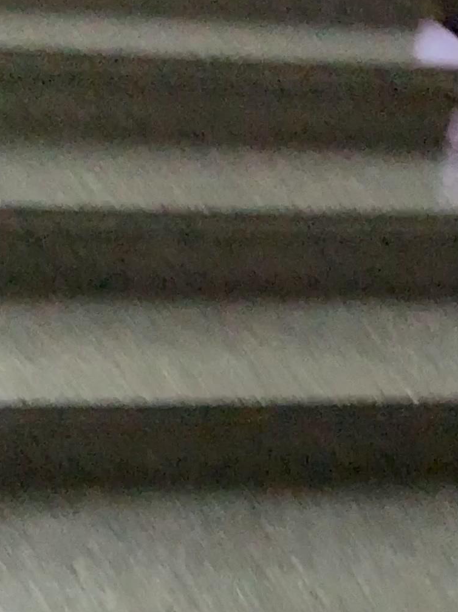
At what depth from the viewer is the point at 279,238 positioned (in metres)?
1.55

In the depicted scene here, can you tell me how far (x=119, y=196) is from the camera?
152 centimetres

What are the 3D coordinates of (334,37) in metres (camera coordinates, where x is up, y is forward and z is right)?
(0.50, 1.86, 0.20)

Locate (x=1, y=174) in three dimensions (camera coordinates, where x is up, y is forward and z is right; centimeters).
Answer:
(20, 152, -36)

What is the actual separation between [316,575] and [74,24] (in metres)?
1.09

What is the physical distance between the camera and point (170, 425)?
134cm

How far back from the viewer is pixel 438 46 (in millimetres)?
1868

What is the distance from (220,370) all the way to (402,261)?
0.41 metres

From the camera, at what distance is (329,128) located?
172 cm

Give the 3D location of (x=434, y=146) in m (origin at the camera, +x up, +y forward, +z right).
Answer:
(0.29, 1.78, 0.37)

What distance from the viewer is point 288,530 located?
1.29m

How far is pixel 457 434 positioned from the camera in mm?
1421

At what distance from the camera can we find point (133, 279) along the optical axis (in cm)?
152

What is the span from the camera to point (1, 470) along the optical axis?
1314 millimetres
